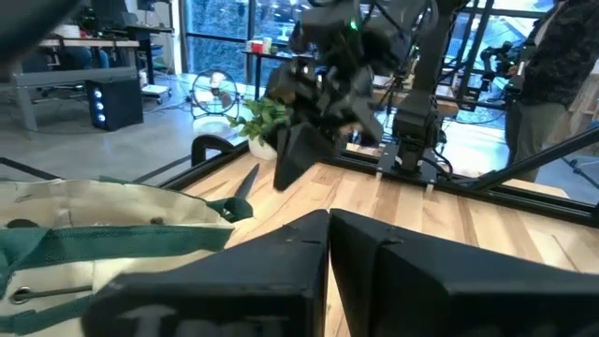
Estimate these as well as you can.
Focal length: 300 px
nearer the camera, the point at column 564, row 217 or the point at column 241, row 31 - The point at column 564, row 217
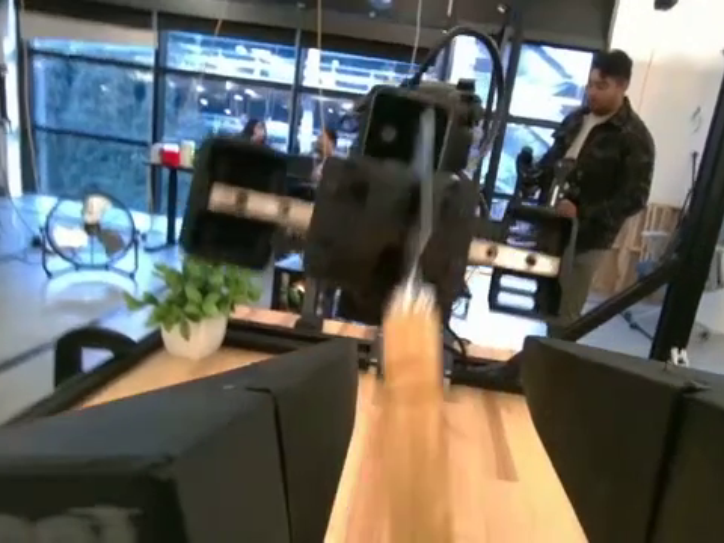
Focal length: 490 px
nearer the camera, the point at column 97, row 269 or the point at column 199, row 332 - The point at column 199, row 332
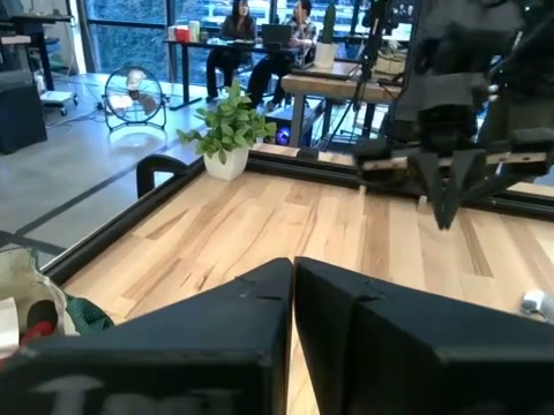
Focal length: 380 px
nearer the camera, the point at column 294, row 40 or the point at column 369, row 189 - The point at column 369, row 189
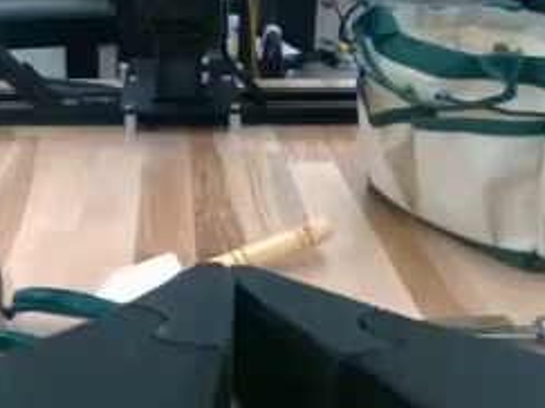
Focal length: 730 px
nearer the camera, the point at column 485, row 359 or the point at column 355, row 43 - The point at column 485, row 359
